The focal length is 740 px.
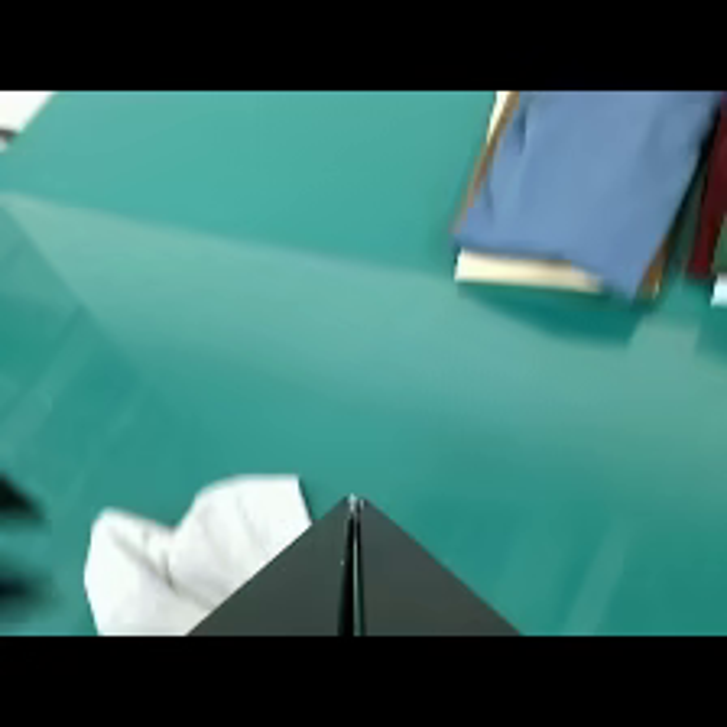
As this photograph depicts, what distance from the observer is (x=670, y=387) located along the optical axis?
58.1 cm

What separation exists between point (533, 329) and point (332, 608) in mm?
554

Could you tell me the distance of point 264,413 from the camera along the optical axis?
2.105 ft

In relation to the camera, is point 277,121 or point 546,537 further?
point 277,121

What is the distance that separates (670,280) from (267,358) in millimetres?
352

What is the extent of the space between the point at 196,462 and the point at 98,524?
95 mm

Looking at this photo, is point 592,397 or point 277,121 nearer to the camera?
point 592,397

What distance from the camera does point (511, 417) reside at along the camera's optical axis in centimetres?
59.2

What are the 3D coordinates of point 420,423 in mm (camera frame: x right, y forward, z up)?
(86, 607, -16)

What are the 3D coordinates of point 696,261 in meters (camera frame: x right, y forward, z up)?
(0.322, 0.632, 0.121)

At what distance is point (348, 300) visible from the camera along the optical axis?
2.273 ft

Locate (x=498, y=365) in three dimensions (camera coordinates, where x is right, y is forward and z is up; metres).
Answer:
(0.153, 0.622, 0.032)

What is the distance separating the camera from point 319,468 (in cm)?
60.7

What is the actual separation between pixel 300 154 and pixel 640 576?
54.8 centimetres

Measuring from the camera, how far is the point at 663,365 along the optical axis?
59.3 centimetres

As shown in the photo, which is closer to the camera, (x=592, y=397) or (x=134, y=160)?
(x=592, y=397)

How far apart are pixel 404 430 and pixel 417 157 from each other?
0.33 m

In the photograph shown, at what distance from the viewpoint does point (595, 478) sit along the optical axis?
55.1cm

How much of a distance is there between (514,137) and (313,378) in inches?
12.24

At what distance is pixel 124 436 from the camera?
660 millimetres

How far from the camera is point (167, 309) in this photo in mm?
731
